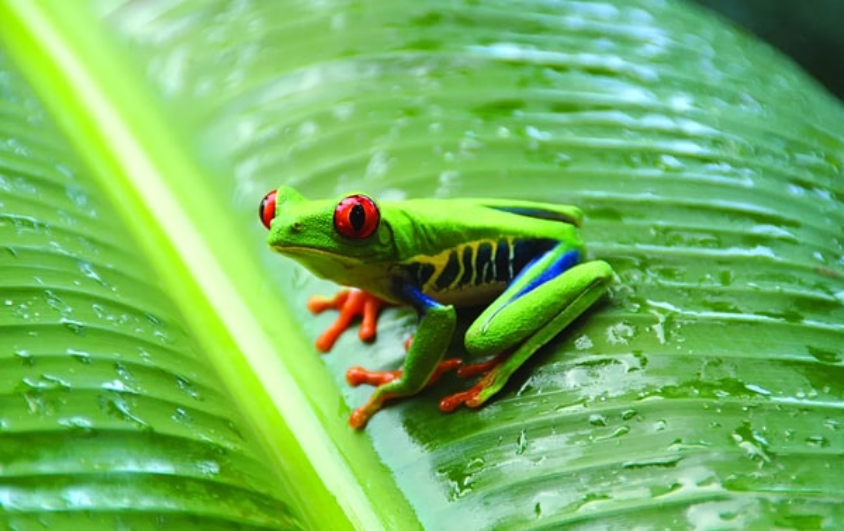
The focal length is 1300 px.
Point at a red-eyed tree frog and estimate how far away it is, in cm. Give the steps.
Position in the image: (442, 278)
Edges: (270, 245), (594, 301)
Span in pixels = √((594 - 270)² + (301 - 245)²) = 329 px
True span ≈ 4.9 cm
Depth = focal length · true span / span in pixels = 1300 · 4.9 / 329 = 19.4 cm
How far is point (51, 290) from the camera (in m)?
0.182
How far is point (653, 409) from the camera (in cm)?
17.5
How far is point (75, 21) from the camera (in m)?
0.237
